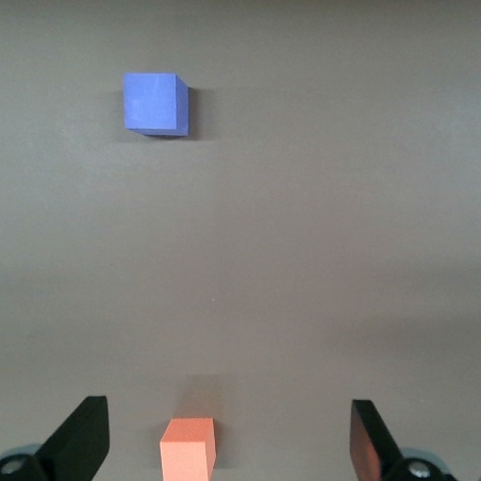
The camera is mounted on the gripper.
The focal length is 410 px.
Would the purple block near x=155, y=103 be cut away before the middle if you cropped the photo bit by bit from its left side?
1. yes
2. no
1. yes
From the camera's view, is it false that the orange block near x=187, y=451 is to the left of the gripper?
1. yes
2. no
2. no
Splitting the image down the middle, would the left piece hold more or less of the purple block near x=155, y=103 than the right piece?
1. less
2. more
2. more
